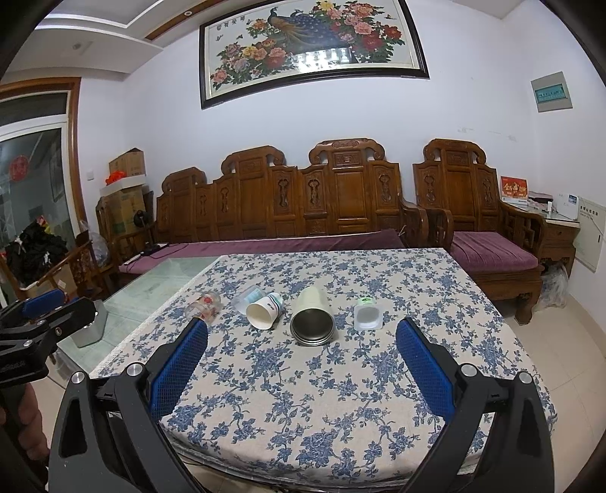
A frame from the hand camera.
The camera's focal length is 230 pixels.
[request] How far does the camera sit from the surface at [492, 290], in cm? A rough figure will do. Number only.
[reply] 85
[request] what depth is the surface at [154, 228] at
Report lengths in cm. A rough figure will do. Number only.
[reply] 194
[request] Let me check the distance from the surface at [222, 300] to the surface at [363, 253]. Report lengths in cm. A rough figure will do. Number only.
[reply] 55
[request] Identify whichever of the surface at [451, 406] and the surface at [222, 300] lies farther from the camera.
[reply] surface at [222, 300]
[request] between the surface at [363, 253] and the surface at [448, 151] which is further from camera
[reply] surface at [448, 151]
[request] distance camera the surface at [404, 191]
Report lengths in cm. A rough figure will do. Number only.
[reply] 148
